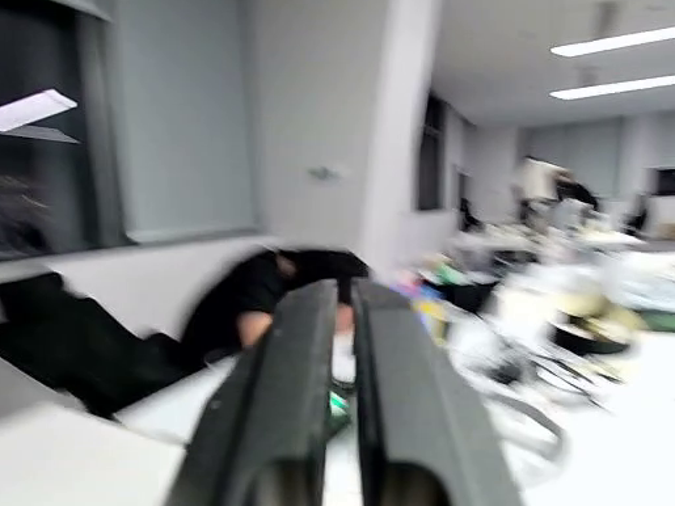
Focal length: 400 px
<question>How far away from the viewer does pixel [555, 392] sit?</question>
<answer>29.0 inches</answer>
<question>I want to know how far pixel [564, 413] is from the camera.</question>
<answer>26.2 inches</answer>
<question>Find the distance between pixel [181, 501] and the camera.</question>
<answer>2.1 inches</answer>
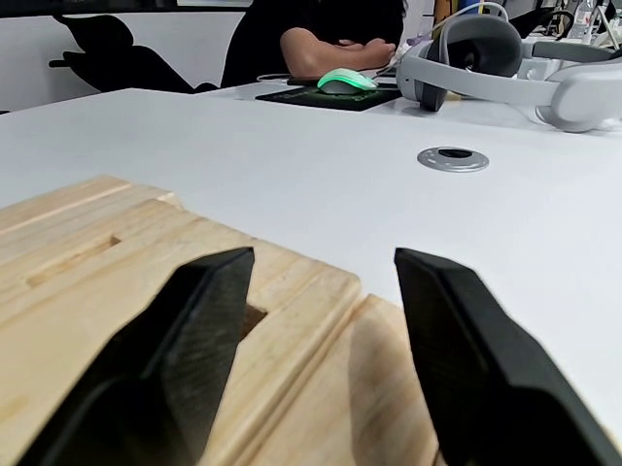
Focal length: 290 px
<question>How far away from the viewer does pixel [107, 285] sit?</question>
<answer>4.4 inches</answer>
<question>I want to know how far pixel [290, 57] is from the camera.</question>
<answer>31.3 inches</answer>
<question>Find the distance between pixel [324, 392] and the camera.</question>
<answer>3.1 inches</answer>
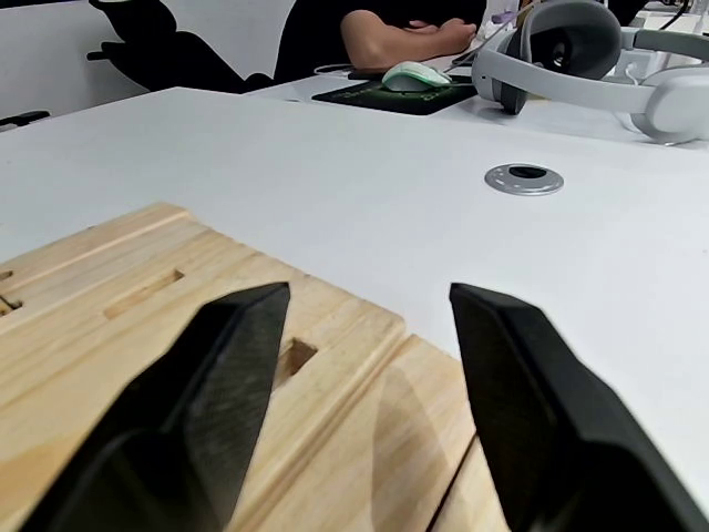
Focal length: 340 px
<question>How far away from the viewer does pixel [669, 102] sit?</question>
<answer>11.5 inches</answer>
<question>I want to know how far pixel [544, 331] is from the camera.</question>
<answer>2.7 inches</answer>
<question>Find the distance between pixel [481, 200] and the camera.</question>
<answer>10.1 inches</answer>
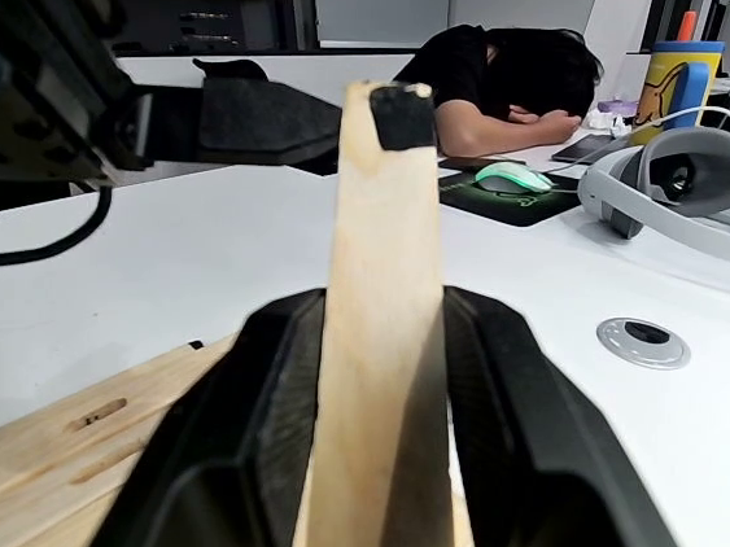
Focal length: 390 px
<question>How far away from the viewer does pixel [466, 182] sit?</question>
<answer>27.6 inches</answer>
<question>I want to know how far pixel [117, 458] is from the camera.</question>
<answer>7.5 inches</answer>
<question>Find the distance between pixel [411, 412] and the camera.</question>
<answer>3.1 inches</answer>
